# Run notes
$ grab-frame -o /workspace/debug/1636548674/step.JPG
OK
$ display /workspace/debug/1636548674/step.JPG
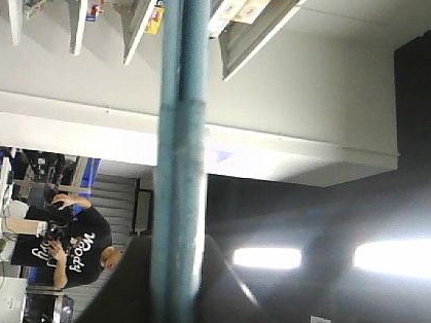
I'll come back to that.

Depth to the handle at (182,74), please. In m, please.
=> 0.09 m
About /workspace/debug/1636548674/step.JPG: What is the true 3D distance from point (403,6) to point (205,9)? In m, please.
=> 3.22 m
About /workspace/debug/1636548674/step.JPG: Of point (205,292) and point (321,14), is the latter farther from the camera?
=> yes
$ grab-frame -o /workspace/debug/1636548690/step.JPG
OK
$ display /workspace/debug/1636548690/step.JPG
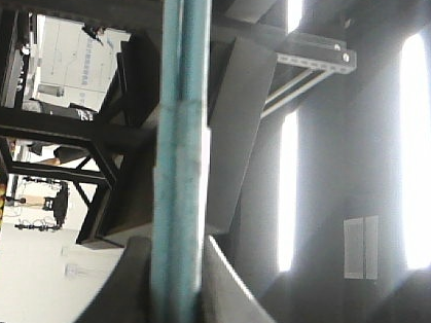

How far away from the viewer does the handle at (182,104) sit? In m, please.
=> 0.09 m
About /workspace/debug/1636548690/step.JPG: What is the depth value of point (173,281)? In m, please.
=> 0.10 m
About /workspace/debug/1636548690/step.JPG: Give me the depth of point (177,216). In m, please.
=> 0.09 m
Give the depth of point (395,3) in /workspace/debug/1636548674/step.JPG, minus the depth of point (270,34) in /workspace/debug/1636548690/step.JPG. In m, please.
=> 1.78 m
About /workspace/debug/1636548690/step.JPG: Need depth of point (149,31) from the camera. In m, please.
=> 1.06 m
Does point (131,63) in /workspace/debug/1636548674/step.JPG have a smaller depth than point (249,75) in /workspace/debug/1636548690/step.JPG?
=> no
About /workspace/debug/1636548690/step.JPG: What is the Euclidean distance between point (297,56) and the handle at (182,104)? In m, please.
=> 1.15 m
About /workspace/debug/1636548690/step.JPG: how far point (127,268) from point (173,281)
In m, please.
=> 0.01 m
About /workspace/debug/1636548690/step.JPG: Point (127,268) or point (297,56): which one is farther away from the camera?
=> point (297,56)
